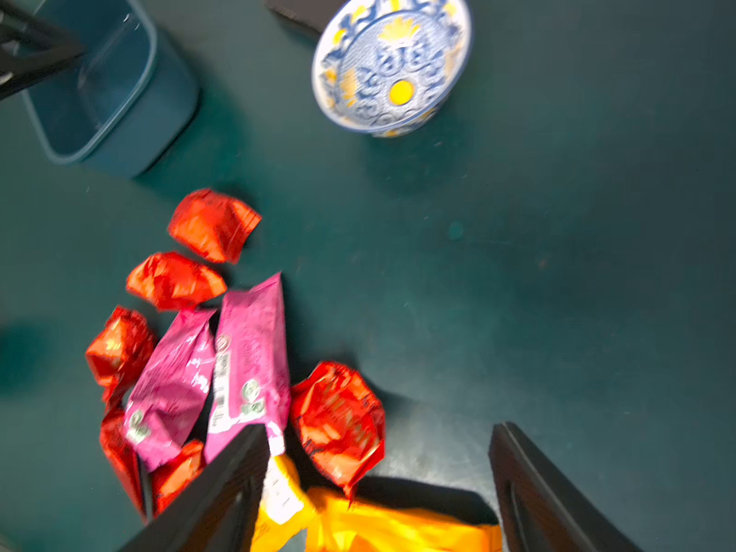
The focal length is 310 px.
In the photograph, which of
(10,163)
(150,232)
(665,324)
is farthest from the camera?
(10,163)

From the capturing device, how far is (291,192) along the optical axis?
0.30 m

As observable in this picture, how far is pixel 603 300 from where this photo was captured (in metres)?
0.22

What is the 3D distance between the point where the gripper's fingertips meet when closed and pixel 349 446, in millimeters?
134

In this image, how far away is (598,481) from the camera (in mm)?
198

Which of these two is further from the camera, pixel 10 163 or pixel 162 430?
pixel 10 163

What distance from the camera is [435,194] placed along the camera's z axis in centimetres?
26.3

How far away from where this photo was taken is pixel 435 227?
258 millimetres

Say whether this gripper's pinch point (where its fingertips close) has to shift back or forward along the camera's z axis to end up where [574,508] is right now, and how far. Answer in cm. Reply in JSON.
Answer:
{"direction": "back", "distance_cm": 3.1}

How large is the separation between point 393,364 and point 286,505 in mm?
119

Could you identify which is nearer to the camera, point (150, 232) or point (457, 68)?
point (457, 68)

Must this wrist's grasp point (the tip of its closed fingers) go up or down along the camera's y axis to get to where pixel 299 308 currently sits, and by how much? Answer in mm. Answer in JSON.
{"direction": "up", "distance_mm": 23}

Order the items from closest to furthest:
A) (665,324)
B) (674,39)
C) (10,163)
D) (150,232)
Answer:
(665,324), (674,39), (150,232), (10,163)

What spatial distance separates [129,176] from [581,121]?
0.46 metres

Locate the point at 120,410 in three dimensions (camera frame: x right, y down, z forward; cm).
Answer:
(-23.8, 12.0, 29.3)

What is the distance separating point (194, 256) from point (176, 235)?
30mm

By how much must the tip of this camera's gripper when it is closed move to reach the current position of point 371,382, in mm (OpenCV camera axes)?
(0, 29, 153)

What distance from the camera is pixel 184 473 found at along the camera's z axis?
25.3 centimetres

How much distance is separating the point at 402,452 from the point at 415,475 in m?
0.02

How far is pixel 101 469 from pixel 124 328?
0.14 metres

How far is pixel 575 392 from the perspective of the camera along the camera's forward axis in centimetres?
21.0

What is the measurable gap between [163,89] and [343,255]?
26.2 cm

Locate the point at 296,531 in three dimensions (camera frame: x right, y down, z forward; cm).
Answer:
(-5.2, 17.4, 22.6)

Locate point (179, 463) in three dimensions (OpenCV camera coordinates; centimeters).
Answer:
(-15.8, 14.7, 25.7)

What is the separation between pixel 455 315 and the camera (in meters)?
0.24

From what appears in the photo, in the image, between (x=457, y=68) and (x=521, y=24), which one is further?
(x=521, y=24)

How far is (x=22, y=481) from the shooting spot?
0.33 metres
